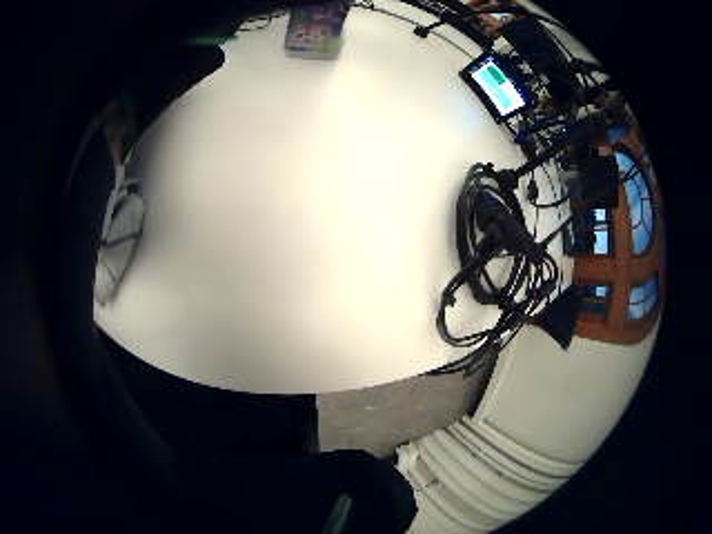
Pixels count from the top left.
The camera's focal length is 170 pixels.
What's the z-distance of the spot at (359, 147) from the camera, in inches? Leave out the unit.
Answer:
5.3
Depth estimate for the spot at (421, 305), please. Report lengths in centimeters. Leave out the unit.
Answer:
14.7
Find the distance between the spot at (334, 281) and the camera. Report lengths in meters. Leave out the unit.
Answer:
0.128
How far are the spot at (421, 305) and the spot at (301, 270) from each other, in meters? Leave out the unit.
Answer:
0.110
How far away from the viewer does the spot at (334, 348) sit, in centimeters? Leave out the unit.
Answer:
12.8
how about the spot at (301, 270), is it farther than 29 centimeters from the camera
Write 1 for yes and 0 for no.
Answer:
0
